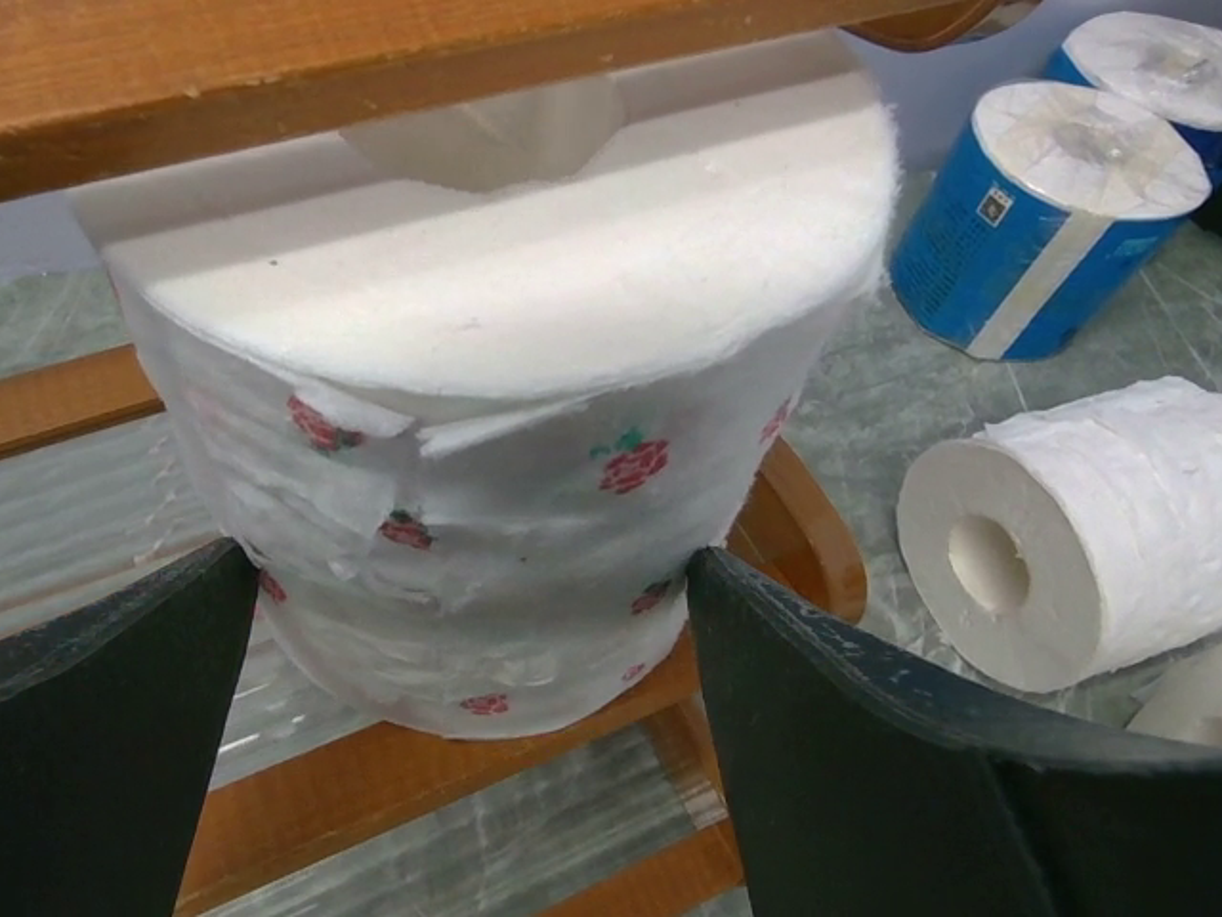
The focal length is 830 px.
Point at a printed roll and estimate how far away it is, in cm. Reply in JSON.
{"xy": [1068, 186], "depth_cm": 38.3}
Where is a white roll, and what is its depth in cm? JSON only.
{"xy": [1108, 524], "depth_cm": 28.6}
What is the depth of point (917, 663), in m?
0.092
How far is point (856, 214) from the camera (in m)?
0.095
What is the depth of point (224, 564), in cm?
13.4
